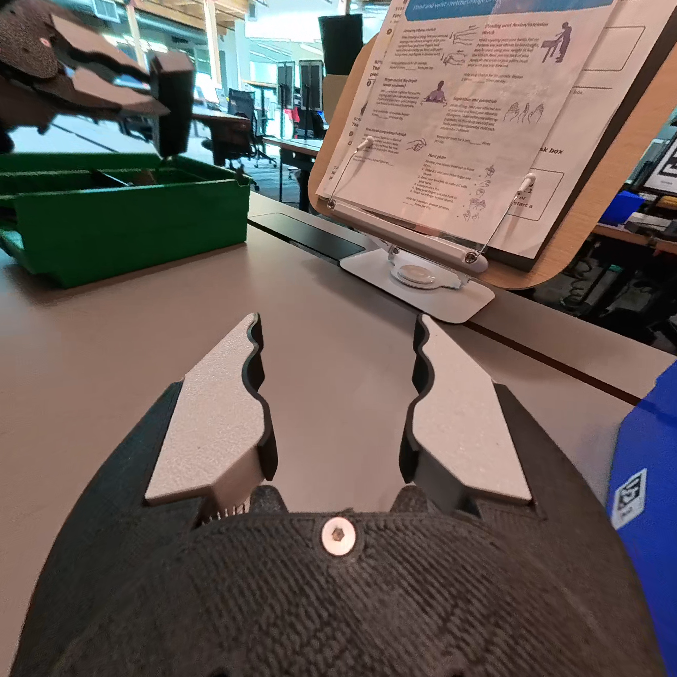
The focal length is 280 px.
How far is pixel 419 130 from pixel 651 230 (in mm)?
1377

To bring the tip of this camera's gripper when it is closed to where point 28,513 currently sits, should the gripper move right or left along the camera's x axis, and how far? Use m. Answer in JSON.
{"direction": "left", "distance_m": 0.174}

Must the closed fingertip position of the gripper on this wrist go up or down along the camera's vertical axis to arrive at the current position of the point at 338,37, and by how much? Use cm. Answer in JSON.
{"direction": "up", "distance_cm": 155.7}

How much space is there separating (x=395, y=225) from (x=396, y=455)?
0.245 meters

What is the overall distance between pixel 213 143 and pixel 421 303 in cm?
351.8

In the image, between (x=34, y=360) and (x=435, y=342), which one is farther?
(x=34, y=360)

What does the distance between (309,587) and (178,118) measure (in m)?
0.521

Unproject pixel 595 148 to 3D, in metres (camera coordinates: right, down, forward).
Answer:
(0.228, -0.169, 0.252)

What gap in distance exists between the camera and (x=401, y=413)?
252 mm

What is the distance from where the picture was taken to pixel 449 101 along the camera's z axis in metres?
0.313

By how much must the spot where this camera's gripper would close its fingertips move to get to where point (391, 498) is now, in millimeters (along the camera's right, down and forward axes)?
(36, 123, 40)

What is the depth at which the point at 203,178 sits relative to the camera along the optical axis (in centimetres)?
50.3

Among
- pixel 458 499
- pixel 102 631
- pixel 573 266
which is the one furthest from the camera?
pixel 573 266

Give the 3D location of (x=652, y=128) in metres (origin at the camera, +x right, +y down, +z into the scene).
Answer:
(0.260, -0.174, 0.235)

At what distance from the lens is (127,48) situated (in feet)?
15.320

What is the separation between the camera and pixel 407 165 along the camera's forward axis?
1.099 feet

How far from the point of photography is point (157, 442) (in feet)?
0.229

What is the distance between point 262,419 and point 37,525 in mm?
185

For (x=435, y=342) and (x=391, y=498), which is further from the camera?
(x=391, y=498)

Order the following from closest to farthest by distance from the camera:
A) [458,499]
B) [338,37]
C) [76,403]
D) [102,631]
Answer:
[102,631], [458,499], [76,403], [338,37]

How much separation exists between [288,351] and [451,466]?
0.244m

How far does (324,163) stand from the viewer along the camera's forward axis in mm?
400

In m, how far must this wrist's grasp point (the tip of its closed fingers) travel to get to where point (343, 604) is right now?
0.123

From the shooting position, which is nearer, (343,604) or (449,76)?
(343,604)

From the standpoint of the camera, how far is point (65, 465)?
0.182 meters

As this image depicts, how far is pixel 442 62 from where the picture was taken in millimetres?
318

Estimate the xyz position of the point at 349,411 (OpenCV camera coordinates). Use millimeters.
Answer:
(10, 63, 246)
